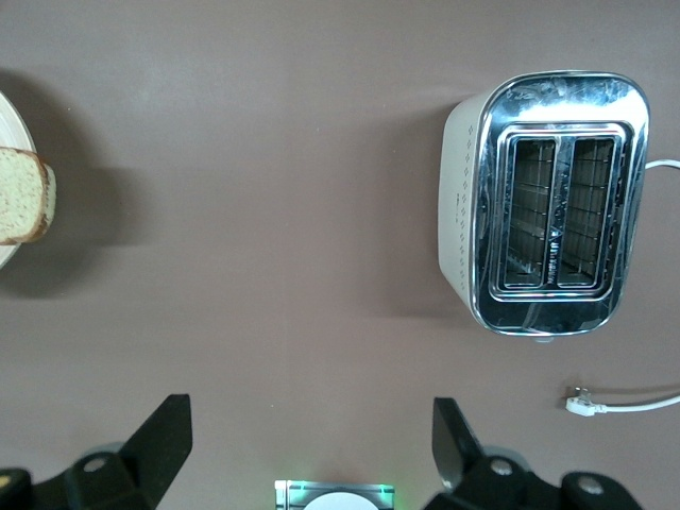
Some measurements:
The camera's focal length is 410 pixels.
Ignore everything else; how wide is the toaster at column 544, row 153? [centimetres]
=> I'd estimate 20.4 cm.
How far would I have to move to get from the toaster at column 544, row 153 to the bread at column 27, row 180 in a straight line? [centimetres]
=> About 61.6 cm, straight-line.
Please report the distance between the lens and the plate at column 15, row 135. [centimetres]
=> Close to 52.4 cm.
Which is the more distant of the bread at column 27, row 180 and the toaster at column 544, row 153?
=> The more distant is the bread.
